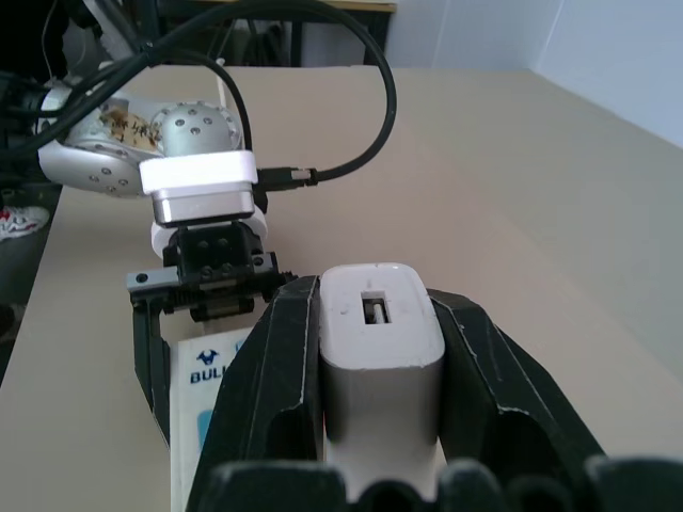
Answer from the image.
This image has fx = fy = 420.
Q: At what distance from the camera does the white charger at x=381, y=353 appear? Round it. Don't use digits.
A: three inches
Q: At what distance from the camera does point x=543, y=59 appear? Round it. Don't use digits.
A: thirty-five inches
Q: At what distance from the camera does point x=362, y=409 appear? Round it. Don't use digits.
A: three inches
Q: At what distance from the camera does point x=41, y=292 appear? Round it. Don't use digits.
A: eleven inches
